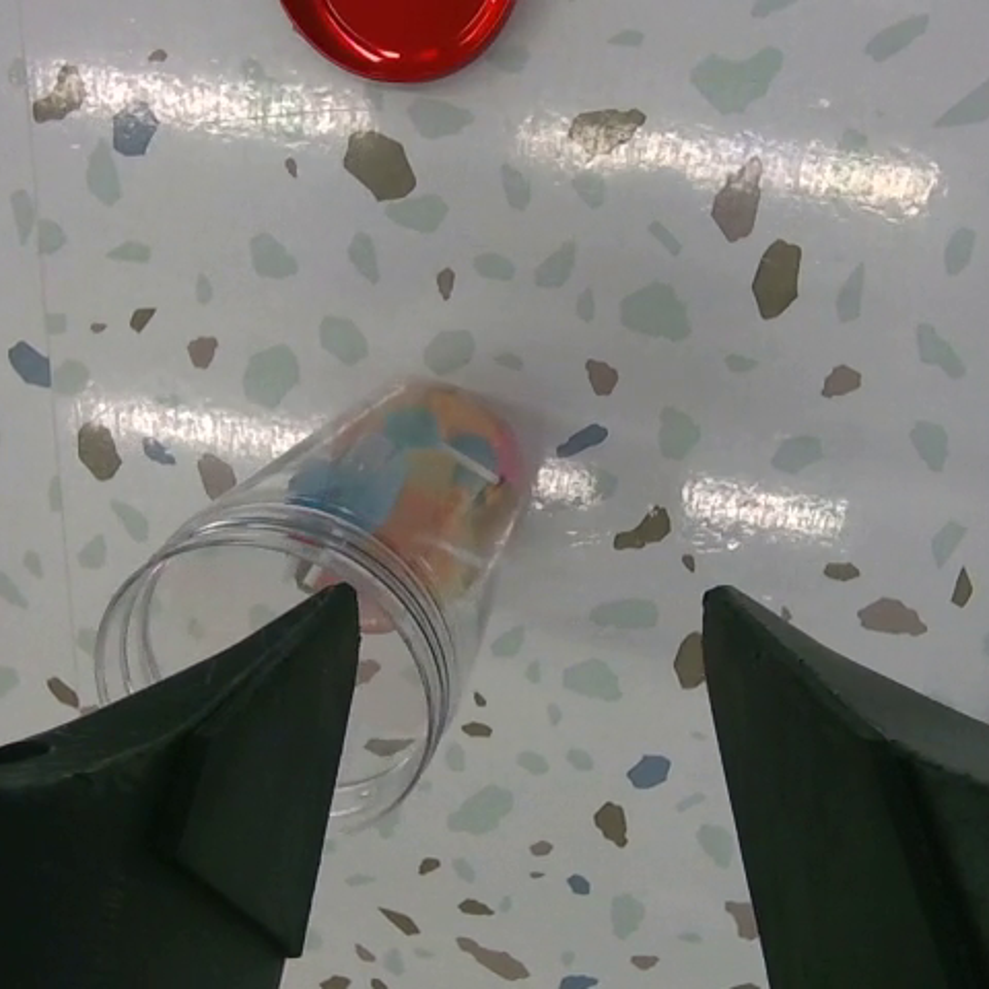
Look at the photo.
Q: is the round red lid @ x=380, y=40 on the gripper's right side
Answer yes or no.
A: no
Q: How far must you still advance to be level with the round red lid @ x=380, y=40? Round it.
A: ~6 in
